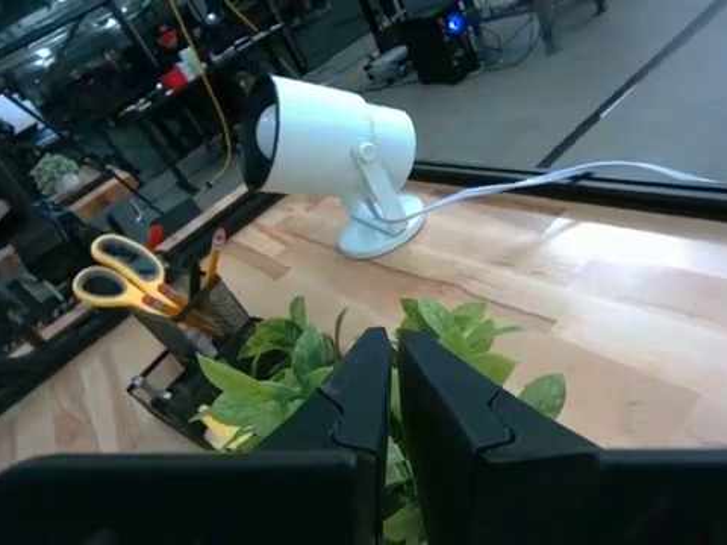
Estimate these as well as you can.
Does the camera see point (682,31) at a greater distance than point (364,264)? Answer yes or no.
Yes
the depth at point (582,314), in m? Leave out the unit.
0.34
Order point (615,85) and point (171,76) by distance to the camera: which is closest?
point (615,85)
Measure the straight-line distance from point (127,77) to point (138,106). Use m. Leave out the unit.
0.46
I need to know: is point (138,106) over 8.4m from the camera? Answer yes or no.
No
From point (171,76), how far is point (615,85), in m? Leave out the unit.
2.90
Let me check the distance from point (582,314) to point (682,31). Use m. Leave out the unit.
2.91
